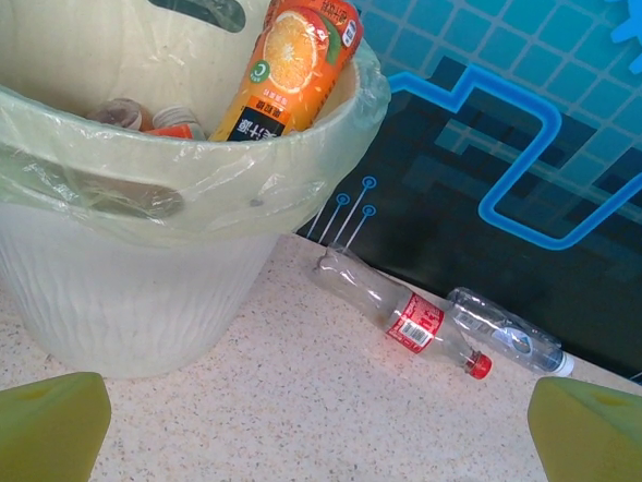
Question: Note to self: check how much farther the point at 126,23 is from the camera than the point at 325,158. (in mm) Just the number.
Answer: 127

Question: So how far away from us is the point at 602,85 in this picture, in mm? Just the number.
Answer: 400

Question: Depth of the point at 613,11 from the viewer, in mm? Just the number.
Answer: 360

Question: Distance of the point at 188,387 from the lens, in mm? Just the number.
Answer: 409

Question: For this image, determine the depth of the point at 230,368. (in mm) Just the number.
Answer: 437

